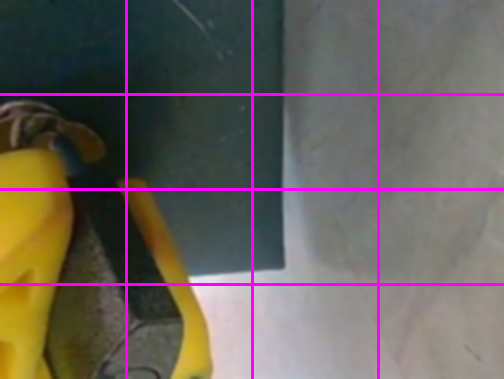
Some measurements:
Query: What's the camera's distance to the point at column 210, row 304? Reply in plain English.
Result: About 286 mm.
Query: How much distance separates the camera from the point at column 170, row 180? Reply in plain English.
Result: Roughly 152 mm from the viewpoint.
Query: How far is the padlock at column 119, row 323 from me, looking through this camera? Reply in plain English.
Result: Close to 98 mm.
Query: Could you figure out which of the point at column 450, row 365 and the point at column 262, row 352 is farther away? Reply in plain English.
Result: The point at column 262, row 352, by depth.
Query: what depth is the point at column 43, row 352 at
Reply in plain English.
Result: 114 mm.
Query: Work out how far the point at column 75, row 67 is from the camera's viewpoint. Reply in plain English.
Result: About 116 mm.
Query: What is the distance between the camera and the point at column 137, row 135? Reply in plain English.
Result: It's roughly 136 mm from the lens.
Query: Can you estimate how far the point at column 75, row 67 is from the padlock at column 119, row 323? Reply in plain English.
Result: About 41 mm.
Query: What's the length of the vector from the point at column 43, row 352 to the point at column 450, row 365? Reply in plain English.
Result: They're about 79 mm apart.
